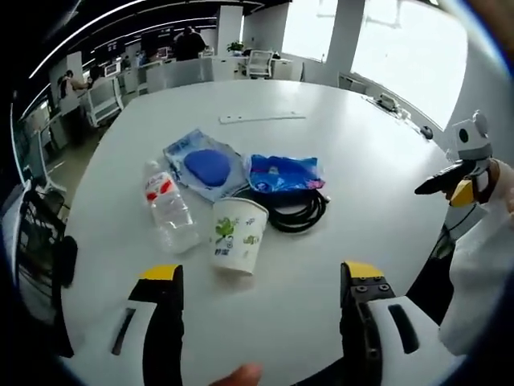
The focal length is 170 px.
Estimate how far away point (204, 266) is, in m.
0.200
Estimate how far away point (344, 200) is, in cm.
30.2
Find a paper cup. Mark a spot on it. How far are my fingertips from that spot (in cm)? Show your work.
Where the fingertips would meet: at (258, 256), depth ≈ 12.4 cm
Paper cup: at (239, 217), depth ≈ 18.6 cm
Forward = object depth - fingertip depth = 18.6 - 12.4 = 6.2 cm
Right of the fingertips ≈ -2.2 cm
Down from the fingertips ≈ -2.1 cm
Distance = sqrt(forward^2 + right^2 + down^2) = sqrt(6.2^2 + (-2.2)^2 + (-2.1)^2) = 6.9 cm
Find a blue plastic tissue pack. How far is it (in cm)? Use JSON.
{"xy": [206, 165], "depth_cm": 31.1}
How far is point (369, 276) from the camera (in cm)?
7.6
